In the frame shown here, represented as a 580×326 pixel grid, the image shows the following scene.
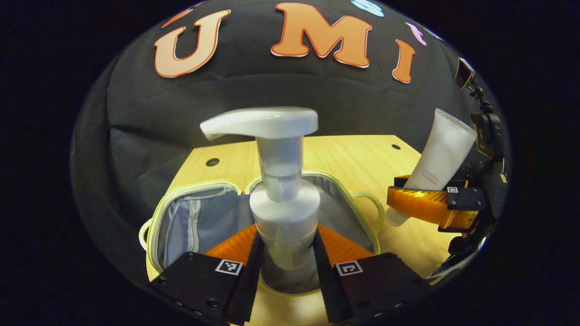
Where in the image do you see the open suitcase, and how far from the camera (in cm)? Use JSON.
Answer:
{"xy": [197, 223], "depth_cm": 23.3}

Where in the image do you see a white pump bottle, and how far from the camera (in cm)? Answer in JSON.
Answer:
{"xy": [282, 181], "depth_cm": 8.2}

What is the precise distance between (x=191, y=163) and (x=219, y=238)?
0.392m

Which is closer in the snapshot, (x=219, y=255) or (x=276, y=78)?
(x=219, y=255)

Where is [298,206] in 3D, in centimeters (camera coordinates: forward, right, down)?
(8.9, 0.5, 3.2)

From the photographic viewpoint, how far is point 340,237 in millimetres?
108

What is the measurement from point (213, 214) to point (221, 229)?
4.6 centimetres

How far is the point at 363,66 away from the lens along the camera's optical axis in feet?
1.245

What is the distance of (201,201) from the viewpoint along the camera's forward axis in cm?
28.0

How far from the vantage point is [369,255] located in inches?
2.91

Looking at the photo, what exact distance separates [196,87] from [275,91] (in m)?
0.290

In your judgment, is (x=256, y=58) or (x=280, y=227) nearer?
(x=280, y=227)

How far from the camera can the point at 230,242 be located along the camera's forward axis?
0.315 feet

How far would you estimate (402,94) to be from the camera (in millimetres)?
473

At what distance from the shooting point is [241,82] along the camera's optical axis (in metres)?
0.405

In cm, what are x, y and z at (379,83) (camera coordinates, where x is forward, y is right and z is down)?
(43.5, 37.3, -37.9)

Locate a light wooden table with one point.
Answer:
[344, 153]

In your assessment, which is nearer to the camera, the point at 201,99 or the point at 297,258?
the point at 297,258

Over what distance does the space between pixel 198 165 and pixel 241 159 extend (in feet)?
0.568

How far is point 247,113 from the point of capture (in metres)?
0.061
